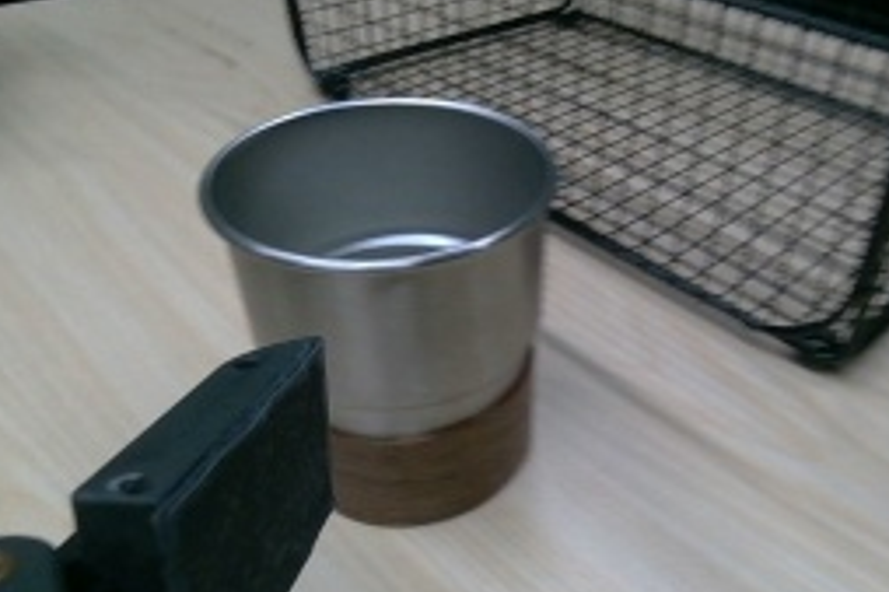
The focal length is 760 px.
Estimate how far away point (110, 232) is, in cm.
29.7
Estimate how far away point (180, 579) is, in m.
0.062
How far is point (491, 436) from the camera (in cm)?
19.1
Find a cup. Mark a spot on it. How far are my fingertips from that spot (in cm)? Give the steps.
Where the fingertips would meet: at (608, 366), depth ≈ 11.2 cm
Cup: at (376, 197), depth ≈ 20.9 cm
Forward = object depth - fingertip depth = 20.9 - 11.2 = 9.7 cm
Right of the fingertips ≈ -5.6 cm
Down from the fingertips ≈ -4.1 cm
Distance = sqrt(forward^2 + right^2 + down^2) = sqrt(9.7^2 + (-5.6)^2 + (-4.1)^2) = 11.9 cm
